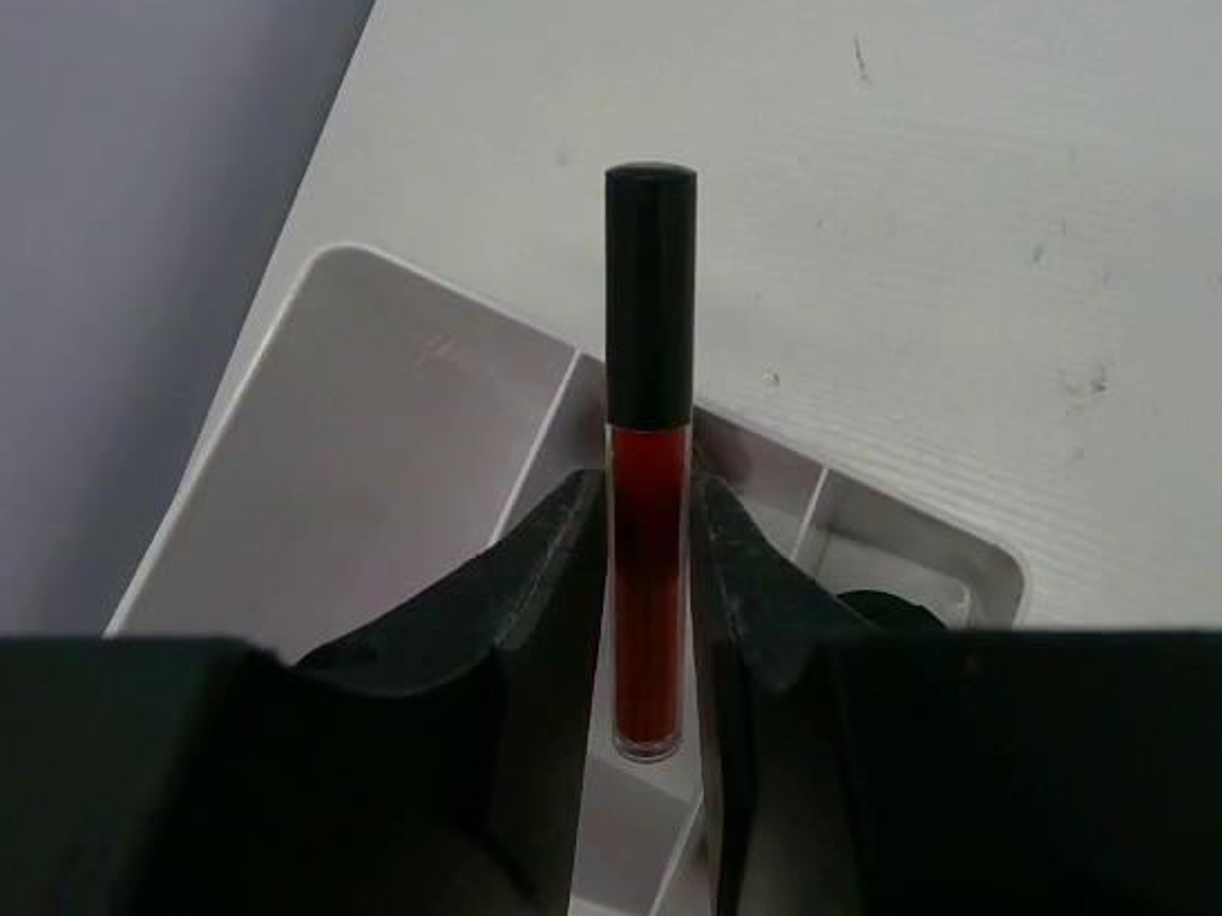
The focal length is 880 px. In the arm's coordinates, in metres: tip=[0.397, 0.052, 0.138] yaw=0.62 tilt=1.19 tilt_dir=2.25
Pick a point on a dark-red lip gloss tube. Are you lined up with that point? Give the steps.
Dark-red lip gloss tube: at (646, 358)
Spot straight below the gripper: (648, 492)
Error right in the picture ≈ 0.006 m
Error up in the picture ≈ 0.014 m
Picture right, in the arm's axes = (cos(yaw), sin(yaw)) = (cos(0.62), sin(0.62)) = (0.814, 0.581)
Picture up, in the arm's axes = (-sin(yaw), cos(yaw)) = (-0.581, 0.814)
Move = error right × picture right + error up × picture up = 0.006 × (0.814, 0.581) + 0.014 × (-0.581, 0.814) = (-0.003, 0.015) m
New position = tip + move = (0.397, 0.052) + (-0.003, 0.015) = (0.394, 0.067) m
Distance to move = √((-0.003)² + 0.015²) = 0.015 m
Lined up (within 0.02 m)? 0.015 < 0.02, so yes
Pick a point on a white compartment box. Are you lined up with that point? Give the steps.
White compartment box: at (378, 403)
Spot straight below the gripper: (648, 492)
Error right in the picture ≈ -0.063 m
Error up in the picture ≈ 0.025 m
Picture right, in the arm's axes = (cos(yaw), sin(yaw)) = (cos(0.62), sin(0.62)) = (0.814, 0.581)
Picture up, in the arm's axes = (-sin(yaw), cos(yaw)) = (-0.581, 0.814)
Move = error right × picture right + error up × picture up = -0.063 × (0.814, 0.581) + 0.025 × (-0.581, 0.814) = (-0.066, -0.016) m
New position = tip + move = (0.397, 0.052) + (-0.066, -0.016) = (0.331, 0.036) m
Distance to move = √((-0.066)² + (-0.016)²) = 0.068 m
Lined up (within 0.02 m)? 0.068 ≥ 0.02, so no
